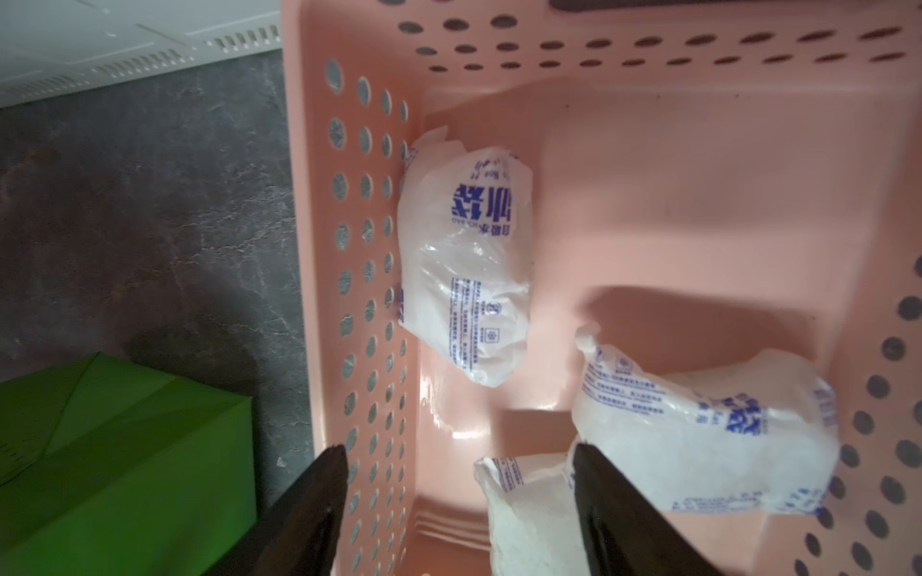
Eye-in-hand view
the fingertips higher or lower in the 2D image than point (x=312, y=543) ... Higher
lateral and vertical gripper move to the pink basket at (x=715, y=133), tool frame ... Right by 0.106 metres and up by 0.080 metres
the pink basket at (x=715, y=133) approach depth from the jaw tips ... 0.083 metres
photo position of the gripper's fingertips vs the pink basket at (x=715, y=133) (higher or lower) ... Lower
